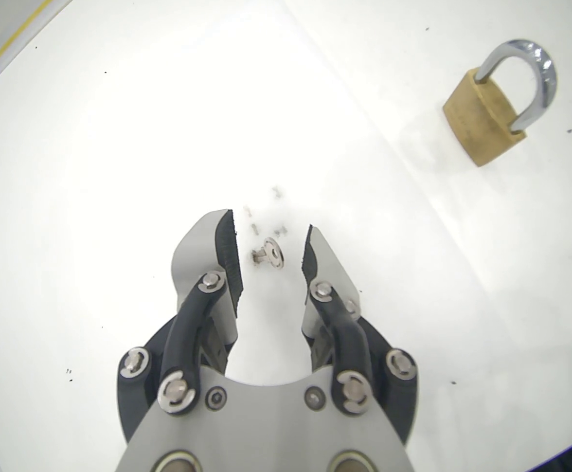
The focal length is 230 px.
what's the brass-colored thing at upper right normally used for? Locking things shut
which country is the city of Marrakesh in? Marrakesh is in Morocco.
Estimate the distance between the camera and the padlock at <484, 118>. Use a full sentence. The range from the camera to the padlock at <484, 118> is 11.6 cm.
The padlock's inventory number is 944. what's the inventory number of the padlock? The padlock's inventory number is 944.
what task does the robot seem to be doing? Picking up a key
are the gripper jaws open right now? Yes, there's a clear gap between the two jaws.
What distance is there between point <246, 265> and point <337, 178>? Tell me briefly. The Euclidean distance from point <246, 265> to point <337, 178> measures 8.6 cm.
